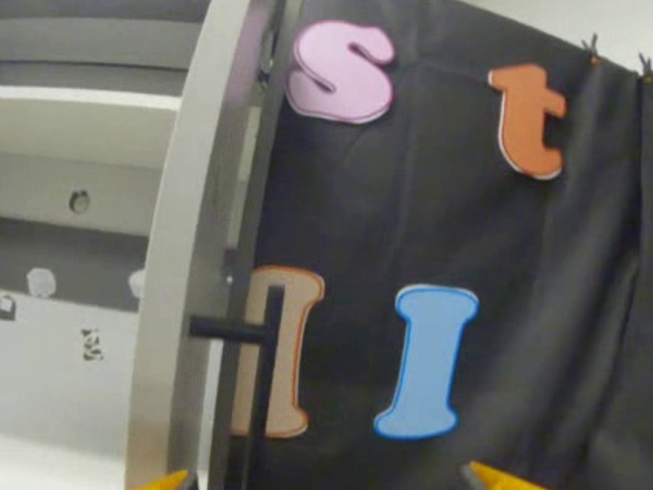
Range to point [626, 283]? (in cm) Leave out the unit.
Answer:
79.6
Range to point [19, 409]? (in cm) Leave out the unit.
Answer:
55.3
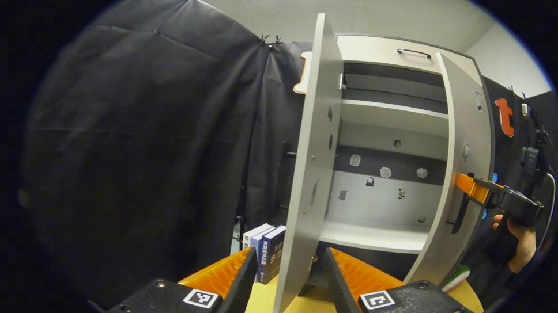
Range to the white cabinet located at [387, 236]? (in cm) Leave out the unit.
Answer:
44.1
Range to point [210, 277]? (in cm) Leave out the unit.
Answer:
8.5
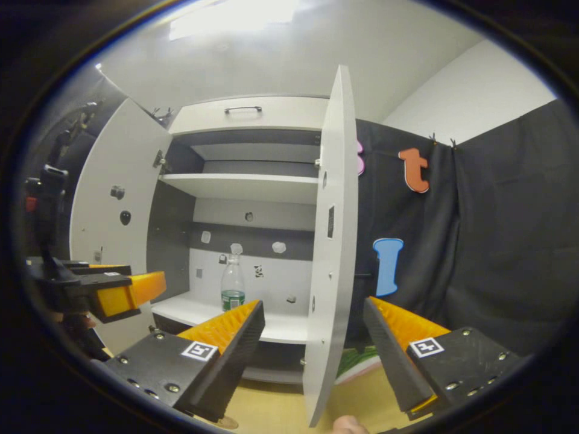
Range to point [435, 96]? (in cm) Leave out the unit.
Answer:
91.9
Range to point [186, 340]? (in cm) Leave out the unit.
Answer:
7.2
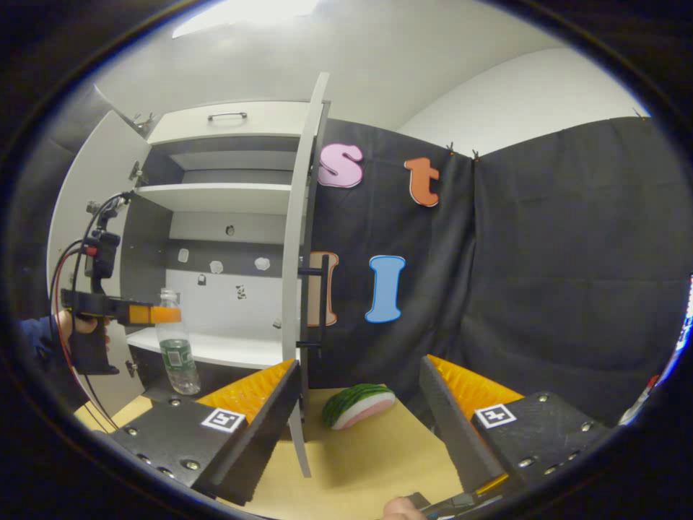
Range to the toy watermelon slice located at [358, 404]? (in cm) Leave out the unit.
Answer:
69.4
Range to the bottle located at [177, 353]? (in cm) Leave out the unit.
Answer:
29.6
